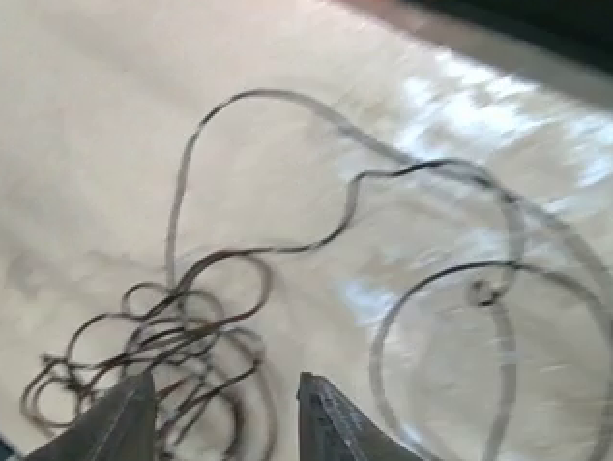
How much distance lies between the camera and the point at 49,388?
31.5 cm

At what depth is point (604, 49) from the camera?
0.194 m

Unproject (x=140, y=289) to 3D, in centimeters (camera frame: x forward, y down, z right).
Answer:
(29.6, 2.3, -6.6)

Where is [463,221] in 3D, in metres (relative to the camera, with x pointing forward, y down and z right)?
(0.241, -0.002, 0.048)

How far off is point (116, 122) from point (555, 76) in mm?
165

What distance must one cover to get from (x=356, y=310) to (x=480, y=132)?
68 millimetres

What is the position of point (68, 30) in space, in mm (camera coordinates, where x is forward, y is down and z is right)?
(319, -84, -100)

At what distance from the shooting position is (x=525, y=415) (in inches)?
9.01

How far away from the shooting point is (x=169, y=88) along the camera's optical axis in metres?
0.294

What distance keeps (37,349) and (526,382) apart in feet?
0.665

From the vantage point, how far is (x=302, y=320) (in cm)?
26.3

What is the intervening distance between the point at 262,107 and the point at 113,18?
82mm

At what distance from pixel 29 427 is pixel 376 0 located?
0.734 feet

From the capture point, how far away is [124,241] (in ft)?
0.984

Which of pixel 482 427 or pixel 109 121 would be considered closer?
pixel 482 427

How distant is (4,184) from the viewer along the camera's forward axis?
333 millimetres

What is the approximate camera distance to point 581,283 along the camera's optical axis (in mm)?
225

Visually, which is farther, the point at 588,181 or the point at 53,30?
the point at 53,30

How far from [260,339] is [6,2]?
0.195 metres

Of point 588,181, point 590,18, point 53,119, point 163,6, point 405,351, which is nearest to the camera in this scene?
point 590,18

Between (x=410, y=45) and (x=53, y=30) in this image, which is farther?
(x=53, y=30)

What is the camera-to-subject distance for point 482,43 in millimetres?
242

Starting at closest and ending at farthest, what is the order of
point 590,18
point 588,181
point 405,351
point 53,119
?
point 590,18, point 588,181, point 405,351, point 53,119
